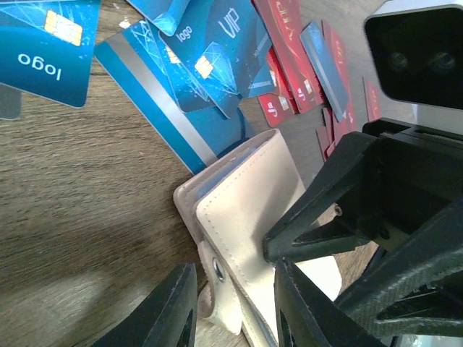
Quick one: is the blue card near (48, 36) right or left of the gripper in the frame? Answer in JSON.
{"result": "left"}
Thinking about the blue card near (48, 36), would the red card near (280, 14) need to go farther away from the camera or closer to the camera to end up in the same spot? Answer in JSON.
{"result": "closer"}
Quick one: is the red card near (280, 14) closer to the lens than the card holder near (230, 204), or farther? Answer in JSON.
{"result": "farther"}
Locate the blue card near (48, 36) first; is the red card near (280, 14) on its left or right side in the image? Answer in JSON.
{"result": "right"}
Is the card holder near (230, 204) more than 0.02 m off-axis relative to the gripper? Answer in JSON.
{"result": false}
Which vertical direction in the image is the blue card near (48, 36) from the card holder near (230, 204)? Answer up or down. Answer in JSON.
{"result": "up"}
